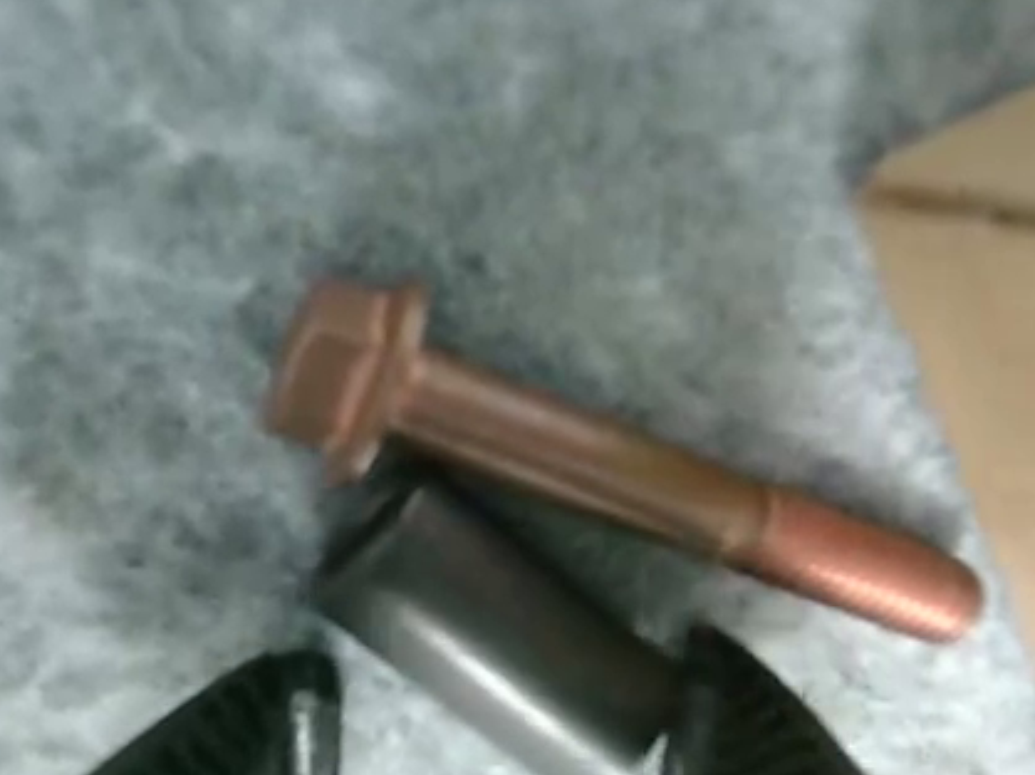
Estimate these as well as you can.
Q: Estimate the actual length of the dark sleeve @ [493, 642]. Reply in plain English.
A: It measures roughly 1.3 in.
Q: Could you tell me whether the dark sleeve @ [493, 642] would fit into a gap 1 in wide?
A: yep
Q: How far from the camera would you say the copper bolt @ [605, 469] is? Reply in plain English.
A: That's 3.7 in.
